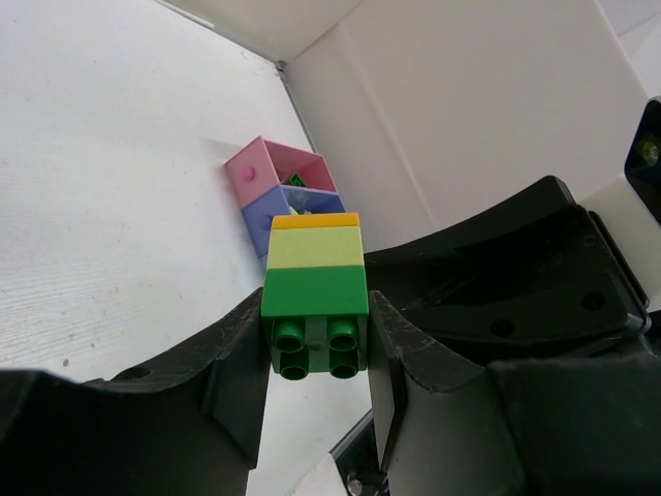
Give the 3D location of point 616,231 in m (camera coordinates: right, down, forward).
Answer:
(0.120, -0.009, 0.170)

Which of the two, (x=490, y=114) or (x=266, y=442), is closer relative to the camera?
(x=266, y=442)

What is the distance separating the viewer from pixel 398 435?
0.224 feet

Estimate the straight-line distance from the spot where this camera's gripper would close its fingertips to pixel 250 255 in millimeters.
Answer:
413

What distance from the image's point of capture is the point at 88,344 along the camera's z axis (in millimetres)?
334

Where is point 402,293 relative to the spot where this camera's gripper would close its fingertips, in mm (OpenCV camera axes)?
(41, 4, 57)

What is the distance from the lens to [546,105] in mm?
714

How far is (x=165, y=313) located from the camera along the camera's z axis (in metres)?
0.405

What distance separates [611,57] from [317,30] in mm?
564

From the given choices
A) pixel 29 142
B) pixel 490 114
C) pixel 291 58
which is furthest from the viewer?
pixel 291 58

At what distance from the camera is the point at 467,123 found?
77.7 cm

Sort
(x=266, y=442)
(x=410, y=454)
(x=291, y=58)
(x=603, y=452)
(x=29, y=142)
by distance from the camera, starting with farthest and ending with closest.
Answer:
(x=291, y=58) → (x=266, y=442) → (x=29, y=142) → (x=410, y=454) → (x=603, y=452)

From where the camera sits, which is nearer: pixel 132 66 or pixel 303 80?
pixel 132 66

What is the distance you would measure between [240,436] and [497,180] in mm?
768

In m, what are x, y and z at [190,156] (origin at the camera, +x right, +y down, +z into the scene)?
(-0.188, -0.128, 0.530)

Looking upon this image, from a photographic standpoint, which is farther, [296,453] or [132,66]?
[132,66]

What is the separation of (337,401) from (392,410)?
52.9cm

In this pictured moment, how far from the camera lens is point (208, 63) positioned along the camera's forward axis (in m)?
0.656

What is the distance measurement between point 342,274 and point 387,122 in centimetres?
77.8

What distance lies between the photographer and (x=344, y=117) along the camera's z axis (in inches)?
34.94

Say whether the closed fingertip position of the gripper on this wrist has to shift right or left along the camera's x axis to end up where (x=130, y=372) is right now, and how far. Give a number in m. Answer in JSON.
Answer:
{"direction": "left", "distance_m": 0.032}

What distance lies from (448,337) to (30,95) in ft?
1.449

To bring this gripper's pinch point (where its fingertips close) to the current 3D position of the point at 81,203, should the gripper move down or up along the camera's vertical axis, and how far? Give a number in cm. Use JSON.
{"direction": "up", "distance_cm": 6.4}

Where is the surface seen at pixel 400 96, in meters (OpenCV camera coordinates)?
(0.137, -0.324, 0.830)

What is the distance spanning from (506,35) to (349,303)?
31.64 inches

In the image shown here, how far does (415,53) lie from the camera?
0.809 m

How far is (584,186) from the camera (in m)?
0.700
